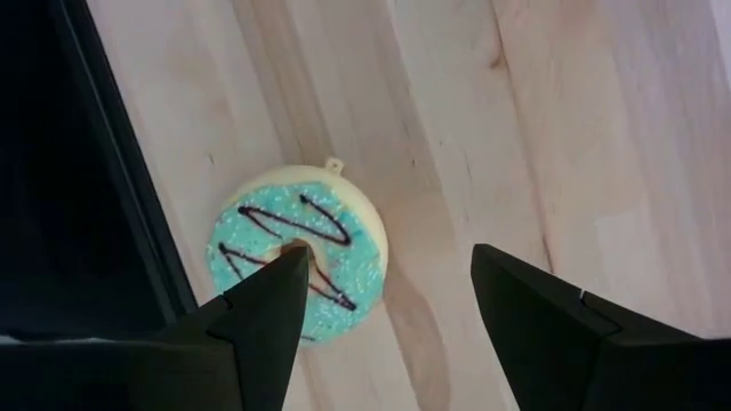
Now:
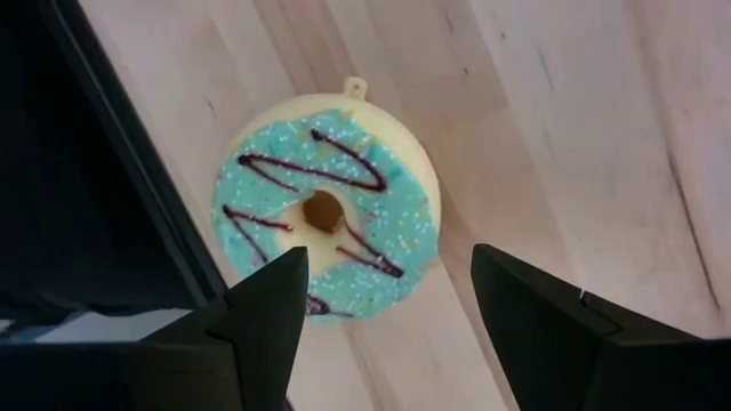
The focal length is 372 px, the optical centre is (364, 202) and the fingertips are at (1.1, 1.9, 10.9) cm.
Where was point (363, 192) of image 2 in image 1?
[333, 244]
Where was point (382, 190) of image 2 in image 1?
[347, 244]
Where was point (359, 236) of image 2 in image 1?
[326, 277]
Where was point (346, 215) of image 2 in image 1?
[317, 260]
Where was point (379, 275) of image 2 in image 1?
[338, 308]
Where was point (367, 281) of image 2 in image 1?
[328, 312]
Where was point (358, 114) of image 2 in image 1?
[336, 187]
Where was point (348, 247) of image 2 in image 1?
[317, 284]
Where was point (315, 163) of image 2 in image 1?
[300, 219]
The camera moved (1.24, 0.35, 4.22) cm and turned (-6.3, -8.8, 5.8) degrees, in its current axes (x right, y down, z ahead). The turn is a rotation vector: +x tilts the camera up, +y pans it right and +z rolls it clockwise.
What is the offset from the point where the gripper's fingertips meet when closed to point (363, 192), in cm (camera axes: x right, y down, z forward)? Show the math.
Match in image 1: (333, 244)
Lens distortion: small
Without the rotation = (333, 244) rotated by (6.3, 8.8, -5.8) degrees = (393, 203)
Shift in x = 393 - 363 = 30 px
Pixels from centre = 393 - 364 = 29 px
Depth = (focal length * move right - pixels from centre * move ahead) / shift = (372 * 1.24 - 29 * 4.22) / 30 = (461.28 - 122.38) / 30 = 338.9 / 30 = 11.3 cm
Right of the camera = (x - centre x) * depth / focal length = (363 - 364) * 11.3 / 372 = 0.0 cm
Down from the camera = (y - centre y) * depth / focal length = (192 - 202) * 11.3 / 372 = -0.3 cm
From the fingertips = (right, down, depth) - fingertips = (0.0, -0.3, 11.3) - (1.1, 1.9, 10.9) = (-1.1, -2.2, 0.4) cm
Between the fingers? no
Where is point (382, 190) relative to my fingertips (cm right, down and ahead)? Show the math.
Match in image 1: (347, 244)
Lens distortion: small
Without the rotation = (347, 244) rotated by (6.3, 8.8, -5.8) degrees = (406, 202)
Shift in x = 406 - 382 = 24 px
Pixels from centre = 406 - 364 = 42 px
Depth = (focal length * move right - pixels from centre * move ahead) / shift = (372 * 1.24 - 42 * 4.22) / 24 = (461.28 - 177.24) / 24 = 284.04 / 24 = 11.8 cm
Right of the camera = (x - centre x) * depth / focal length = (382 - 364) * 11.8 / 372 = 0.6 cm
Down from the camera = (y - centre y) * depth / focal length = (190 - 202) * 11.8 / 372 = -0.4 cm
From the fingertips = (right, down, depth) - fingertips = (0.6, -0.4, 11.8) - (1.1, 1.9, 10.9) = (-0.5, -2.3, 0.9) cm
Between the fingers? no
